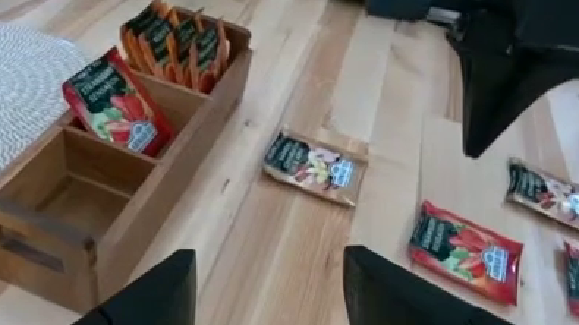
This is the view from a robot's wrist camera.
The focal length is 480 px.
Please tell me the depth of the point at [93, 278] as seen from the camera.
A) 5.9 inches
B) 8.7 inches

B) 8.7 inches

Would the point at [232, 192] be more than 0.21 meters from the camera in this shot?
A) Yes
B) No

A) Yes

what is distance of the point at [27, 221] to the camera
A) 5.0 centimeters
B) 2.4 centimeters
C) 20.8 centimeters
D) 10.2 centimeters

C) 20.8 centimeters

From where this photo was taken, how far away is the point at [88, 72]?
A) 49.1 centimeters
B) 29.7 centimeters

B) 29.7 centimeters

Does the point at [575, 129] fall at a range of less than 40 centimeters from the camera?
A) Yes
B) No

B) No

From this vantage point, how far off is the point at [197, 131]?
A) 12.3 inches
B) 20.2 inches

A) 12.3 inches

